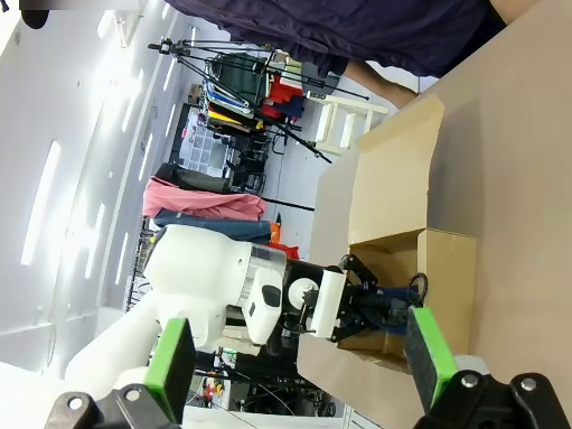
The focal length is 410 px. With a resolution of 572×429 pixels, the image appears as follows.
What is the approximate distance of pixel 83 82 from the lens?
3.517 m

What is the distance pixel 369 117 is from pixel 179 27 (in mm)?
3725

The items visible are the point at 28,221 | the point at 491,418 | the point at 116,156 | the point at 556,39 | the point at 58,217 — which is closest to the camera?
the point at 491,418

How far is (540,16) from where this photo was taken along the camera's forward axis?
0.404 metres

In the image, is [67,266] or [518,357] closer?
[518,357]

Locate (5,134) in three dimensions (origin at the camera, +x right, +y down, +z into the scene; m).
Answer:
(-1.877, -0.516, 2.220)

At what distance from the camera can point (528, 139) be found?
0.423m

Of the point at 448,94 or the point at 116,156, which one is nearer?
the point at 448,94

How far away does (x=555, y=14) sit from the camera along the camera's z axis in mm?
377

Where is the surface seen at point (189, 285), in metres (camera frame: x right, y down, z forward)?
(-0.119, 0.087, 0.488)

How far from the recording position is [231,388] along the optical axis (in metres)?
3.052

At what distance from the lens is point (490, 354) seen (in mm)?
424

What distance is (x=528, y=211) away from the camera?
410mm

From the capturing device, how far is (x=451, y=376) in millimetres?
109

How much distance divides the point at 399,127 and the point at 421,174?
0.140 meters

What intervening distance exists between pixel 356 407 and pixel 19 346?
3.409 meters

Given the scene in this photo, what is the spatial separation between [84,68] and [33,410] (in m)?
3.126

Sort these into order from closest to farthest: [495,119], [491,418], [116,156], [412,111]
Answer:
[491,418]
[495,119]
[412,111]
[116,156]

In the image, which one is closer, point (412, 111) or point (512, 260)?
point (512, 260)

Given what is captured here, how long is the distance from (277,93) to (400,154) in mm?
4080

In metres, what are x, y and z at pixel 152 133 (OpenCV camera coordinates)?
(-1.812, -1.085, 5.246)

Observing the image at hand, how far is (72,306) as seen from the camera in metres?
4.472

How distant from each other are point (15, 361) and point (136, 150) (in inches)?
126.76
